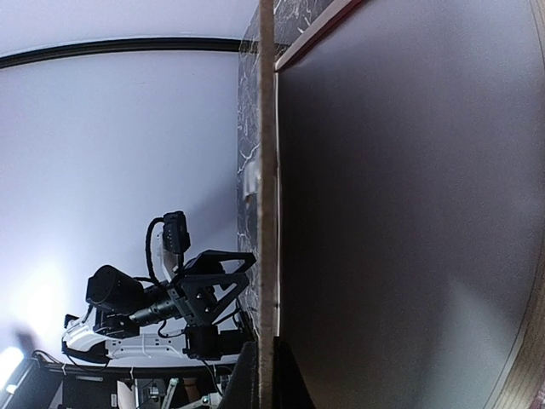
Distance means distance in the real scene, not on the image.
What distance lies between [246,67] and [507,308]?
2.170 feet

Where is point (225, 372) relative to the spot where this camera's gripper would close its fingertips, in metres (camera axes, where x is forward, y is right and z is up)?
(0.724, -0.126, -0.479)

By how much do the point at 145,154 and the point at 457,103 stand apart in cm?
77.3

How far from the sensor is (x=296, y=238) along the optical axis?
33.6 centimetres

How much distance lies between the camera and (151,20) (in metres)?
0.621

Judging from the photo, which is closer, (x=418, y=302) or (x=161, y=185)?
(x=418, y=302)

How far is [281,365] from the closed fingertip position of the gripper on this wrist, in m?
0.021

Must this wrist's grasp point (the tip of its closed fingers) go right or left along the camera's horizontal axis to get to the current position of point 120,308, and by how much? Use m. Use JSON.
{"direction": "left", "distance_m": 0.202}

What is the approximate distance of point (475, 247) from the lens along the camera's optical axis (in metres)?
0.104

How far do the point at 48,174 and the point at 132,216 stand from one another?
0.293 meters

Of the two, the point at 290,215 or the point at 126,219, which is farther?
the point at 126,219

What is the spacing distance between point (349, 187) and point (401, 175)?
0.062 metres

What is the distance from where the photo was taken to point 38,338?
70.3 centimetres

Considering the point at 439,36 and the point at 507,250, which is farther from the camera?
the point at 439,36

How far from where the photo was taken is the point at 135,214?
2.490 feet

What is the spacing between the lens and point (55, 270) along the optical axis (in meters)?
0.708

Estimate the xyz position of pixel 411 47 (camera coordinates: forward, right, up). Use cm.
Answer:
(13.4, 8.3, 8.9)

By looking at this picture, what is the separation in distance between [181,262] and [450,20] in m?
0.386

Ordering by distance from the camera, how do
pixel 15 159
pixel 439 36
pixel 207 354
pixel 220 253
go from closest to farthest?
pixel 439 36, pixel 220 253, pixel 207 354, pixel 15 159

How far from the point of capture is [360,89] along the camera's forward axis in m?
0.191

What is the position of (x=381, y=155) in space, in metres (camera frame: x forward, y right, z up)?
(0.175, 0.074, 0.032)

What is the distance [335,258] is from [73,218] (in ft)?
2.530

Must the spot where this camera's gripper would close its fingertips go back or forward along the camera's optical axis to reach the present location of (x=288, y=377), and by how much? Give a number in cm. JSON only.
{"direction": "back", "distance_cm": 2.5}

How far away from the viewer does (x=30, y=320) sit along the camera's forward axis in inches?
27.15

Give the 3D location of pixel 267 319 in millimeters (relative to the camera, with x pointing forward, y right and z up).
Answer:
(68, 1, -28)

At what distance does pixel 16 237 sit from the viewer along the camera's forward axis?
66.5 cm

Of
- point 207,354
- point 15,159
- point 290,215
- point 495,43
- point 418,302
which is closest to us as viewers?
point 495,43
